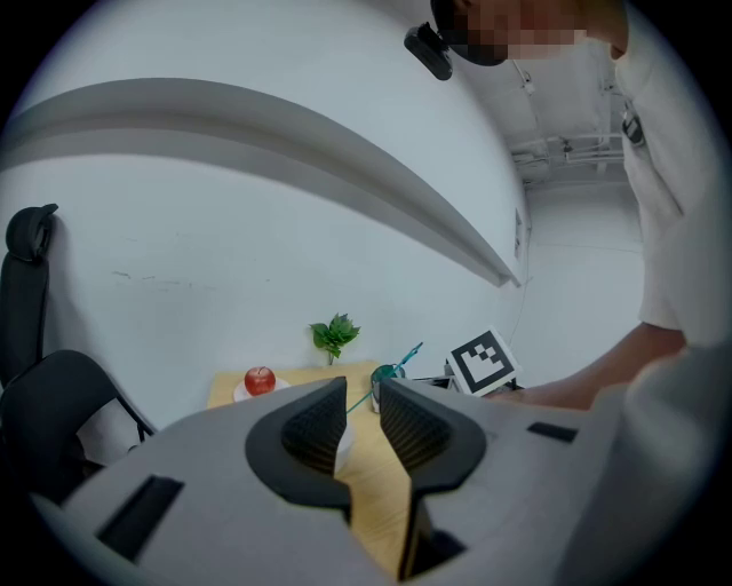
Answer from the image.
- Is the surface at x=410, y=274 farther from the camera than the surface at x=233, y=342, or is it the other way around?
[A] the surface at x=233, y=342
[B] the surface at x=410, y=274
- B
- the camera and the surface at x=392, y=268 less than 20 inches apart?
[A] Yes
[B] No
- B
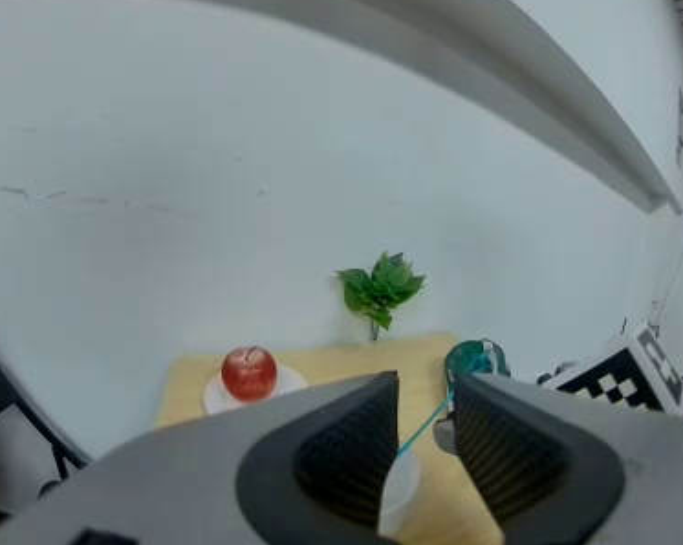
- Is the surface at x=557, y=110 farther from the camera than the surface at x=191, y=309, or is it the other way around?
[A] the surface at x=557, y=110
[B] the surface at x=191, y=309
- A
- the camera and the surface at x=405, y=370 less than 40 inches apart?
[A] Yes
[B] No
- A
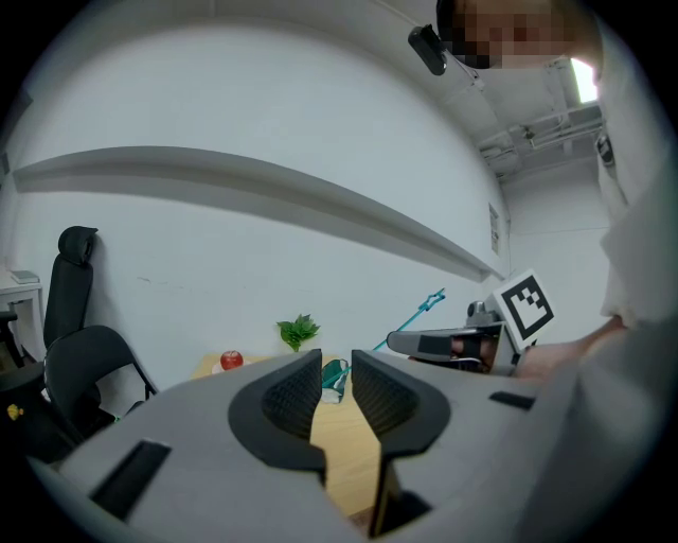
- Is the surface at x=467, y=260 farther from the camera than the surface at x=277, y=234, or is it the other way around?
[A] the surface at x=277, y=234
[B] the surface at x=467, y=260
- B
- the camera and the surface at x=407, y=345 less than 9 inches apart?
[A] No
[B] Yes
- B
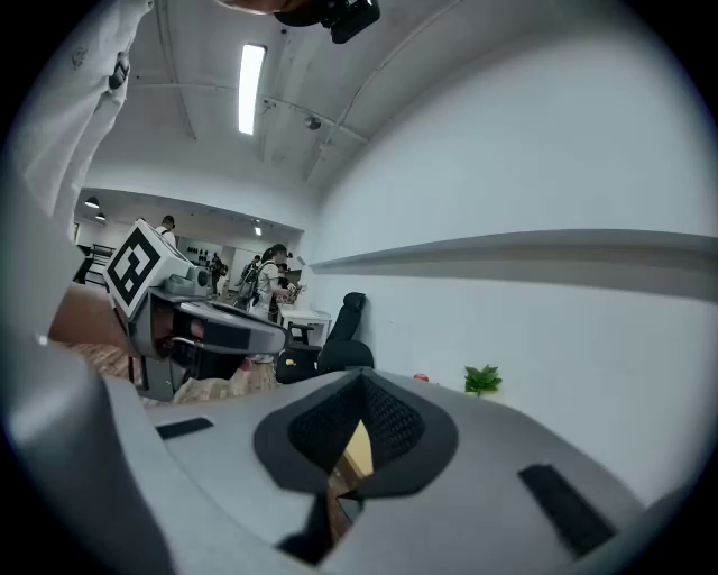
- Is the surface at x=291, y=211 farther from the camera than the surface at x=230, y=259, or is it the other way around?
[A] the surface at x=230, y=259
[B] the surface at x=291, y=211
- A
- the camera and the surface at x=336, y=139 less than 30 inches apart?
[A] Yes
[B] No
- B
